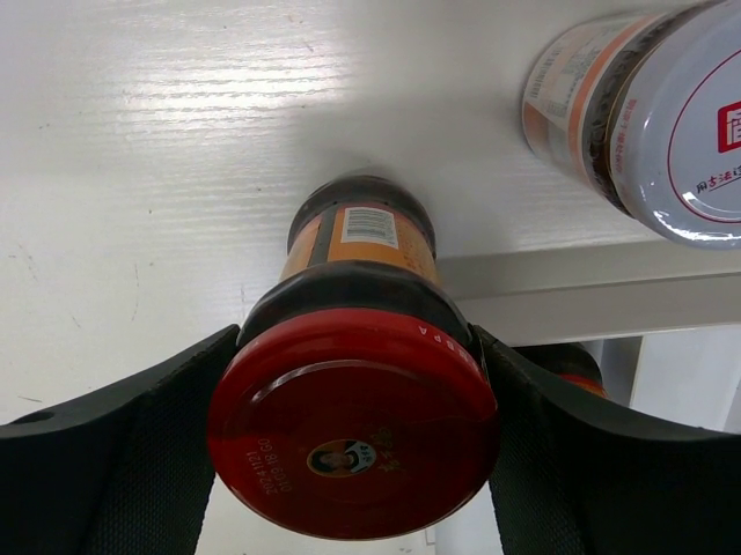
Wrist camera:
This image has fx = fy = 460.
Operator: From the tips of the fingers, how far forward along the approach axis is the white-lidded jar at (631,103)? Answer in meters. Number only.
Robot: 0.023
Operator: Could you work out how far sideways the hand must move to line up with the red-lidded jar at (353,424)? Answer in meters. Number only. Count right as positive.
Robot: 0.003
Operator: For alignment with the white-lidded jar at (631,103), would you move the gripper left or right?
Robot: right
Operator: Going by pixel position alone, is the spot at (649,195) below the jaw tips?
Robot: no
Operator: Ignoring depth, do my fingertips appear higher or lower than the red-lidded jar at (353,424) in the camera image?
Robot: higher
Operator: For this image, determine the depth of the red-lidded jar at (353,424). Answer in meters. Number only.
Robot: 0.095
